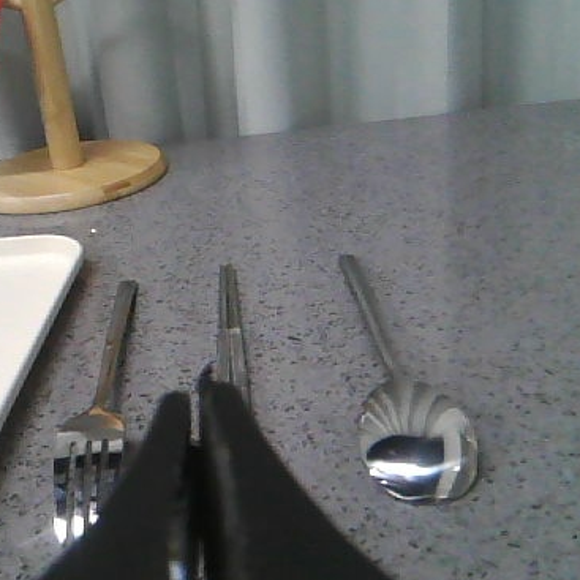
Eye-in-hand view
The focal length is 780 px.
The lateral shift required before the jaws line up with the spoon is 0.071 m to the right.
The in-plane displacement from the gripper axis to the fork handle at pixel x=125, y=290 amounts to 0.036 m to the left and 0.097 m down.
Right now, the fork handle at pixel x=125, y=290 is 0.287 m from the gripper tips.
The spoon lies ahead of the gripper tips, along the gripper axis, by 0.117 m.
